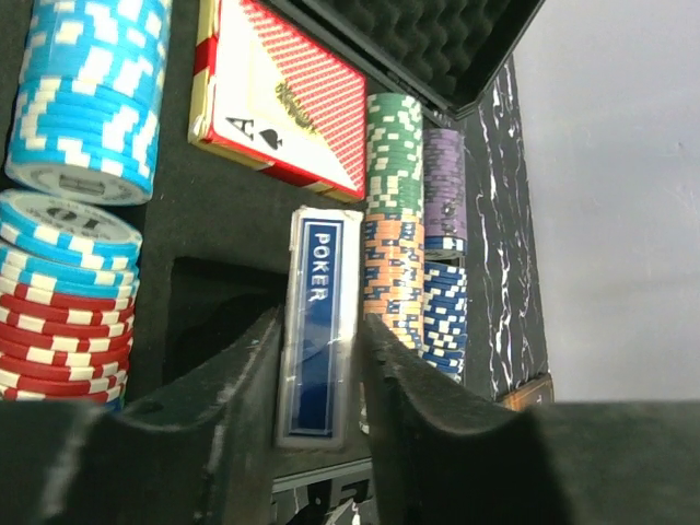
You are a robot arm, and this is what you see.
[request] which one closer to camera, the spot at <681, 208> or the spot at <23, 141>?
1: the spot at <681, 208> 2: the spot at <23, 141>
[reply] 2
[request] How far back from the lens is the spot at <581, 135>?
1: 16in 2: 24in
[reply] 2
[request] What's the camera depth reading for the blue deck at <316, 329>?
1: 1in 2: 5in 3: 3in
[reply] 2
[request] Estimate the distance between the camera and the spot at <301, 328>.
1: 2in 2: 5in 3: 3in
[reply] 2
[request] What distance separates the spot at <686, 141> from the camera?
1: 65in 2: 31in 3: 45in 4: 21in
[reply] 4
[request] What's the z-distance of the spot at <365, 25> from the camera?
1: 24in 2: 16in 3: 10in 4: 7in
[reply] 3
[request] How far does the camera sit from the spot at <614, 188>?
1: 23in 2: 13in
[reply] 1
